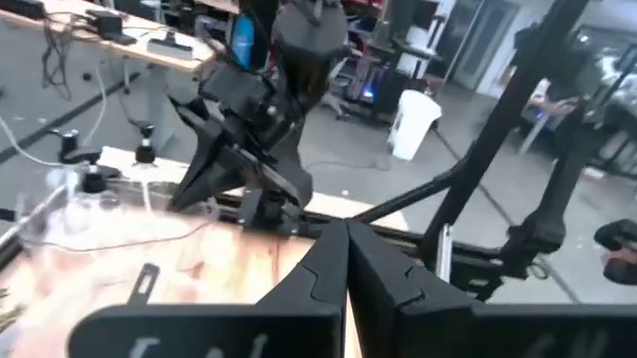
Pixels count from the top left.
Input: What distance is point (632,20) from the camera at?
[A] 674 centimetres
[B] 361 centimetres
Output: B
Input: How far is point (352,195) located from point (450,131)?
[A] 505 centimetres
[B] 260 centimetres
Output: B
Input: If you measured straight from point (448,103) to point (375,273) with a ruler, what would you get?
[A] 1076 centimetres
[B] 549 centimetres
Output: B
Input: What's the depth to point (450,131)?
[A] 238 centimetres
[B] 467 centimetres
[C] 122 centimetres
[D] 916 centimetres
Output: B
